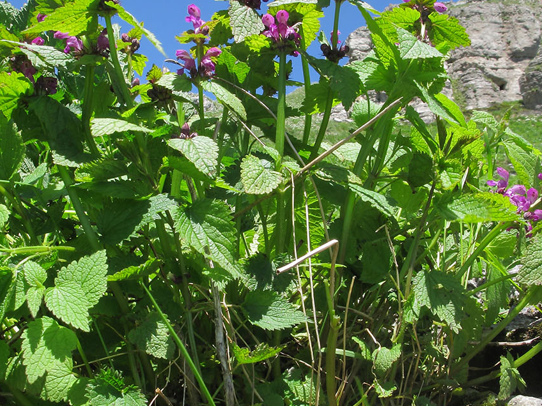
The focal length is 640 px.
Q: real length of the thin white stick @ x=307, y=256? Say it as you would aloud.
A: four centimetres
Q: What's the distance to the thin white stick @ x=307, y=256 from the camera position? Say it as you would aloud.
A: thirty-nine centimetres
